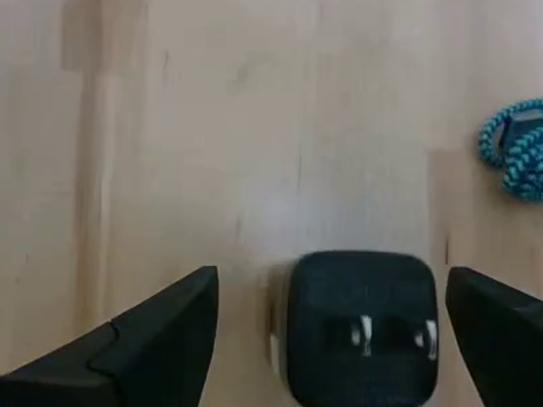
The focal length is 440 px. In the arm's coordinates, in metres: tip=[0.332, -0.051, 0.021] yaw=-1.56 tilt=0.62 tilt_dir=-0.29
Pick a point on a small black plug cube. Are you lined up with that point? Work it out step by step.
Small black plug cube: pixel (356, 330)
Going straight down, the gripper lands at: (336, 285)
Offset right in the picture ≈ -0.004 m
Offset up in the picture ≈ -0.010 m
Picture right, in the arm's axes = (cos(yaw), sin(yaw)) = (cos(-1.56), sin(-1.56)) = (0.011, -1.000)
Picture up, in the arm's axes = (-sin(yaw), cos(yaw)) = (1.000, 0.011)
Move = offset right · picture right + offset up · picture up = -0.004 · (0.011, -1.000) + (-0.010) · (1.000, 0.011) = (-0.010, 0.004) m
Goal = tip + move = (0.332, -0.051) + (-0.010, 0.004) = (0.322, -0.047) m
Length of the move = √((-0.010)² + 0.004²) = 0.011 m
Lined up (within 0.02 m)? 0.011 < 0.02, so yes
